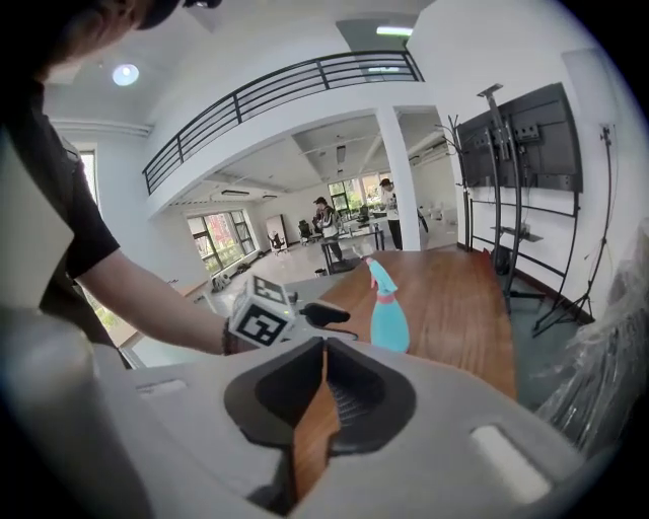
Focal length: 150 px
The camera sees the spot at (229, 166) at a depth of 2.67m.
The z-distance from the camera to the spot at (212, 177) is 2.58m.
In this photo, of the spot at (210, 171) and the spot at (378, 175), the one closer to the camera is the spot at (210, 171).
